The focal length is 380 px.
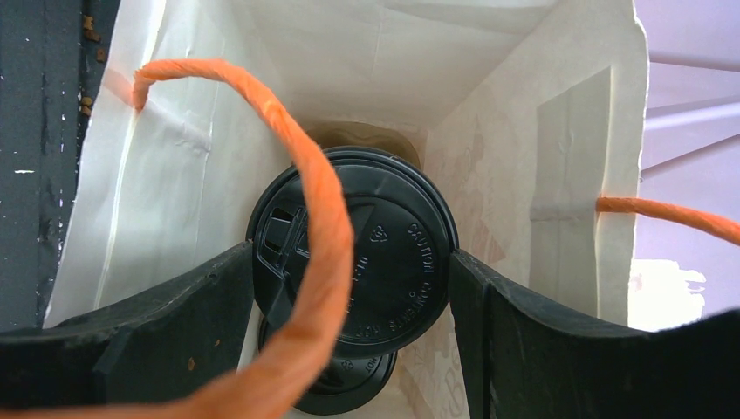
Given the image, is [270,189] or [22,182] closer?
[270,189]

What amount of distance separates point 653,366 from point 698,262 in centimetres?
70.0

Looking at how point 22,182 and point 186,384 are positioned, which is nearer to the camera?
point 186,384

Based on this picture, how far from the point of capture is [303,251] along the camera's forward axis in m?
0.14

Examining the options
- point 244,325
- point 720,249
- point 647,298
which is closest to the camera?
point 244,325

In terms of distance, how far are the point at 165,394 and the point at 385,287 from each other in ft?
0.27

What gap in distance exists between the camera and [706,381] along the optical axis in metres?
0.04

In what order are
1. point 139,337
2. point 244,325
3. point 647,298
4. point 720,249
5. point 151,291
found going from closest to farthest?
point 139,337 → point 151,291 → point 244,325 → point 647,298 → point 720,249

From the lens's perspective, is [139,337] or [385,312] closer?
[139,337]

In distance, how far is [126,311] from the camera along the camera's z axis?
0.270 ft

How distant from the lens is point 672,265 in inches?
13.85

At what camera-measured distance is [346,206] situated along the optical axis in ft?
0.46

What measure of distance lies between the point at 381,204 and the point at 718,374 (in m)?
0.11

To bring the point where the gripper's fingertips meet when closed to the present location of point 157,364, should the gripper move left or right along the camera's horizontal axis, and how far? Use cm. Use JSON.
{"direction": "left", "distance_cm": 3.9}

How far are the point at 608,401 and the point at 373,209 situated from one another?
9.7 cm

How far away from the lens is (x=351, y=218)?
0.14 metres

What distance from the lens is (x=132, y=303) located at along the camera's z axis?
0.09 m

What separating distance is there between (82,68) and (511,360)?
32.0cm

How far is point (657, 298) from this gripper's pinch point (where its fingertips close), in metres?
0.33

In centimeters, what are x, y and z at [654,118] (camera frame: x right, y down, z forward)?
(28.5, -8.8, 36.6)

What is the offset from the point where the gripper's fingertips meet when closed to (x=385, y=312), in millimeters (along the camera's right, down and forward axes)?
(13, 22, -5)

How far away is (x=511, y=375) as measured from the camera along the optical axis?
8.0cm

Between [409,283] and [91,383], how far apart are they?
0.338ft

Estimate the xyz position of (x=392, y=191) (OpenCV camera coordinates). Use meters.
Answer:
(0.010, -0.006, 0.140)

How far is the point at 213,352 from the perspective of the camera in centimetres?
10.7

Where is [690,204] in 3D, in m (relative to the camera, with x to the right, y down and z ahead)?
(0.500, -0.004, 0.571)

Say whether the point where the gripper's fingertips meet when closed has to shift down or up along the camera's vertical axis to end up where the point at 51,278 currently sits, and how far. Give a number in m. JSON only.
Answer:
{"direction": "down", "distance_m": 0.029}
